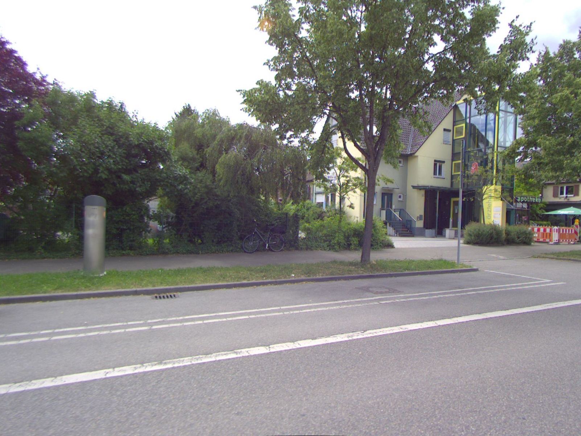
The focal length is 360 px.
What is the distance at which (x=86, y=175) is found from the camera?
12.1 metres

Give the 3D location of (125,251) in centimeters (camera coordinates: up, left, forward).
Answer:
(-105, 525, 1172)

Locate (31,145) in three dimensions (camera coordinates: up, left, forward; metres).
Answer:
(1.94, 7.19, 10.39)

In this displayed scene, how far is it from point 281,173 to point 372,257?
6.22 metres

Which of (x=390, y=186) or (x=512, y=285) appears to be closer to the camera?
(x=512, y=285)

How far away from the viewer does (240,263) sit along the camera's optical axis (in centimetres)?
1051

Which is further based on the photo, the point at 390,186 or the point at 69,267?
the point at 390,186

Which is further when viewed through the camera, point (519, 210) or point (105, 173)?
point (519, 210)

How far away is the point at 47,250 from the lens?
1124cm

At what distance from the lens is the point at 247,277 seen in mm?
8639

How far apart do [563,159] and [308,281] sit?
1432 cm

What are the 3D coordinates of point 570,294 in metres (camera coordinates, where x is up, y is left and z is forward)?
(-1.60, -6.11, 7.47)

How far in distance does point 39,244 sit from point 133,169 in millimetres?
3985

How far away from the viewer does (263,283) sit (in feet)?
27.4

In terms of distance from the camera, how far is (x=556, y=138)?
16.4 m

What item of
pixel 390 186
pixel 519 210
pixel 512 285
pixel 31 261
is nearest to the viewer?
pixel 512 285

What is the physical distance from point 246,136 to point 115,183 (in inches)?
180

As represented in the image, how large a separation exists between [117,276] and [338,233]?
29.8ft

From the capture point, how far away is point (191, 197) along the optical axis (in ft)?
42.0

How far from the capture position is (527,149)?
68.2 ft

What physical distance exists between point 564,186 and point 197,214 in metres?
52.9

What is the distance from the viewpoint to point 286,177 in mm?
16352

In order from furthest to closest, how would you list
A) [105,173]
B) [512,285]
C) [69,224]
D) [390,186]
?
1. [390,186]
2. [69,224]
3. [105,173]
4. [512,285]
